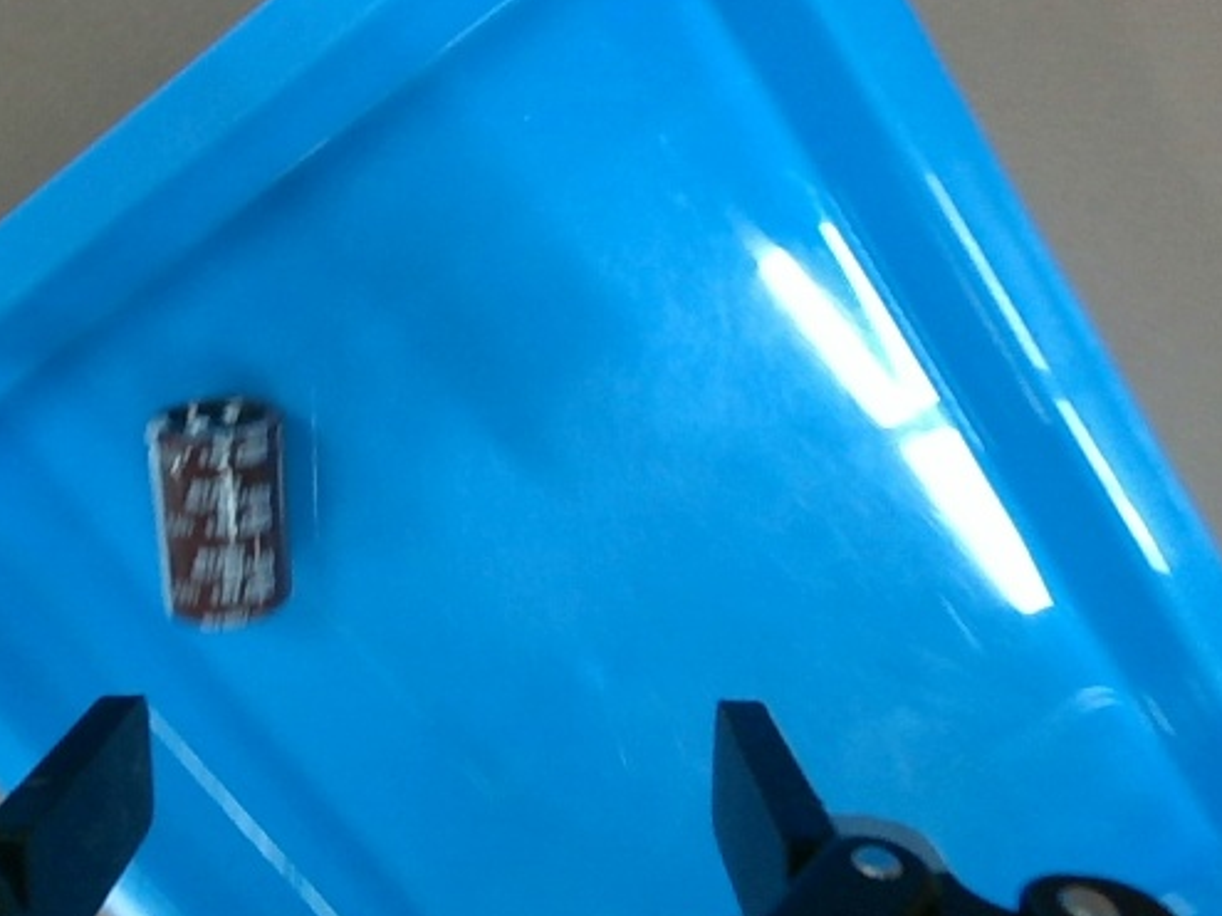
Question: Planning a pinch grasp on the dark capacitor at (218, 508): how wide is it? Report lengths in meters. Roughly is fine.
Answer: about 0.03 meters

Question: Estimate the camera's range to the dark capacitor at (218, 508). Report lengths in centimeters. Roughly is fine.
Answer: about 21 centimeters

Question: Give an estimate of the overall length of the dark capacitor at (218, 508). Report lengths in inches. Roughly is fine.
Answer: about 2 inches

